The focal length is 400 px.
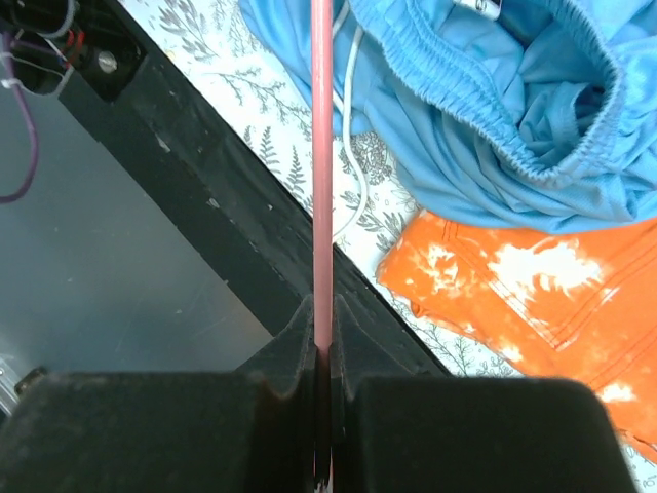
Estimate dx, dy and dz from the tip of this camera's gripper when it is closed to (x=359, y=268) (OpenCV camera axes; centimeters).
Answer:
(3.0, -0.3, 22.9)

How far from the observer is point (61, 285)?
1.630ft

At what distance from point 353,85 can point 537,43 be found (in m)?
0.129

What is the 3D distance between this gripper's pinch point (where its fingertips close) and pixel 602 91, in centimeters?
19.0

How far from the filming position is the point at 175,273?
0.442 meters

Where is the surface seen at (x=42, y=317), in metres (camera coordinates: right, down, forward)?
(-0.375, 0.088, 0.523)

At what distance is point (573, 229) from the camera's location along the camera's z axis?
274mm

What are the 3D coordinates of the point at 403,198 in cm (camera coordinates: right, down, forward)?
(6.5, -4.5, 35.1)

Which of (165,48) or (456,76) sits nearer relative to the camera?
(456,76)

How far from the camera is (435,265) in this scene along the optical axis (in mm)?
319

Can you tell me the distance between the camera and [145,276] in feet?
1.493

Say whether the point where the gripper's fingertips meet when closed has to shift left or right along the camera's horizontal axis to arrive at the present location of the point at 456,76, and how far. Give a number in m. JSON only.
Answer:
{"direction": "right", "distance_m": 0.082}

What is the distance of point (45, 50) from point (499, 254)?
19.05 inches

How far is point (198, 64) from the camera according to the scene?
1.217ft

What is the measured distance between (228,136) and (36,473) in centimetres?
38.2

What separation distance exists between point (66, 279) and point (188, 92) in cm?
28.8

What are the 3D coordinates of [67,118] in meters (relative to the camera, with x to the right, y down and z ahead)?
(-0.281, -0.142, 0.429)

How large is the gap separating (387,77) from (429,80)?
0.057m

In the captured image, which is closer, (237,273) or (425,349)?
(425,349)

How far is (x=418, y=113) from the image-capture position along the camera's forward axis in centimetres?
29.6

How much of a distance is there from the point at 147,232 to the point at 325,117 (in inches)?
15.84

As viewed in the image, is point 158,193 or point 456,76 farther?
point 158,193

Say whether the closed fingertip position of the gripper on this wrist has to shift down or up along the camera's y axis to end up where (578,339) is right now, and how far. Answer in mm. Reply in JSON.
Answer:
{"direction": "down", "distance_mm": 48}

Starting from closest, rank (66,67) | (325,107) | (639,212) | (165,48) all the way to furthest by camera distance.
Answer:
(325,107)
(639,212)
(165,48)
(66,67)

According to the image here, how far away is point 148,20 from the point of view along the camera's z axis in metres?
0.373

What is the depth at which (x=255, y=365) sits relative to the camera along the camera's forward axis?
0.082 metres

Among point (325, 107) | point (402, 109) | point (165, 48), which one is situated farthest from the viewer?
point (165, 48)
